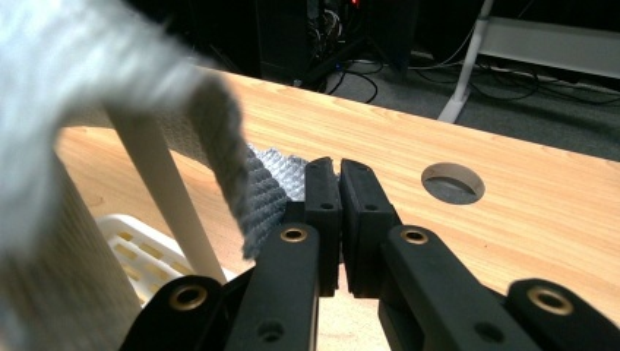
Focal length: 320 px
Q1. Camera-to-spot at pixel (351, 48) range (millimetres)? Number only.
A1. 1741

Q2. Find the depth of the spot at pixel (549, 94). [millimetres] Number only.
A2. 1488

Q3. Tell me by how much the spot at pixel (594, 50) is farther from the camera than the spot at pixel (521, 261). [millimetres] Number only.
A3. 888

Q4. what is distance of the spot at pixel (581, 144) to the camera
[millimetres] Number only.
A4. 1229

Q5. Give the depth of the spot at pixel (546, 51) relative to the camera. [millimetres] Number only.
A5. 1174

